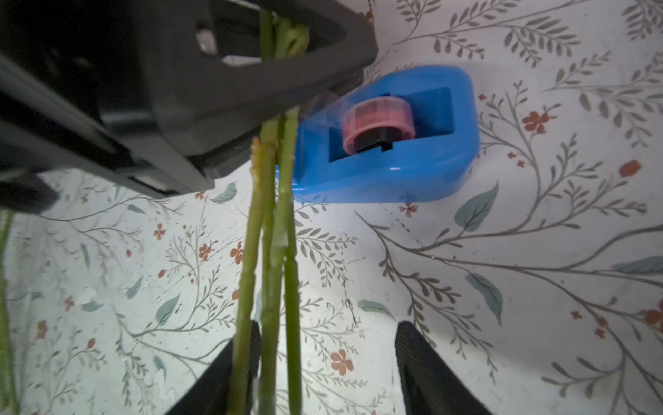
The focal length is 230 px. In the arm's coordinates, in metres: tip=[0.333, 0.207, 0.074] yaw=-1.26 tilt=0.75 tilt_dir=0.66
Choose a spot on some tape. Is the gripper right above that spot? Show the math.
Tape: at (380, 122)
Where the gripper would land: (358, 308)
Gap right in the image ≈ 0.024 m
Gap up in the image ≈ 0.086 m
Image right, in the arm's axes = (cos(yaw), sin(yaw)) = (cos(-1.26), sin(-1.26)) = (0.306, -0.952)
Image up, in the arm's axes = (-sin(yaw), cos(yaw)) = (0.952, 0.306)
Move = gap right · image right + gap up · image up = 0.024 · (0.306, -0.952) + 0.086 · (0.952, 0.306) = (0.089, 0.003) m
Goal = tip + move = (0.333, 0.207) + (0.089, 0.003) = (0.422, 0.210) m
Distance to move = √(0.089² + 0.003²) = 0.089 m
Lined up (within 0.02 m)? 0.089 ≥ 0.02, so no
